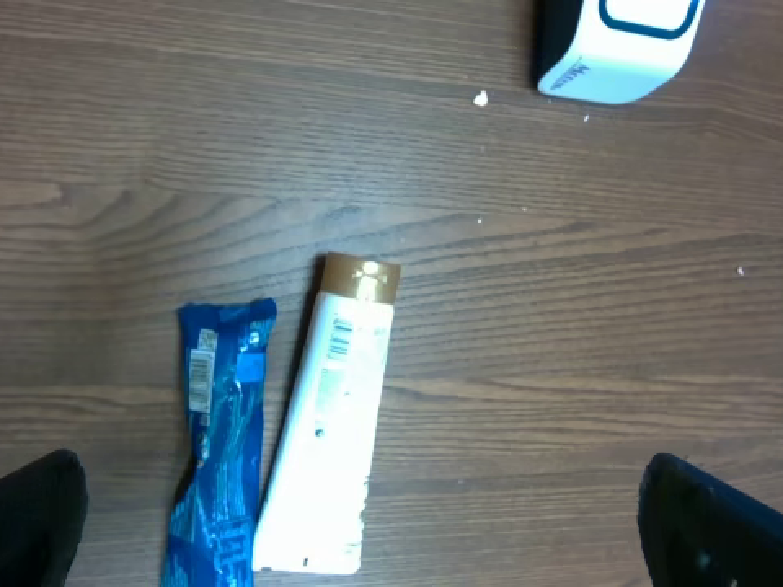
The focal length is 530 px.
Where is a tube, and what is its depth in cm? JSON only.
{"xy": [309, 530], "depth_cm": 34.3}
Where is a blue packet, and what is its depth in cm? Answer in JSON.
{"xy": [225, 331], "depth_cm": 31.8}
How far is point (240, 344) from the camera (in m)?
0.315
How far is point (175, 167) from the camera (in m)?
0.337
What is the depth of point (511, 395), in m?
0.394
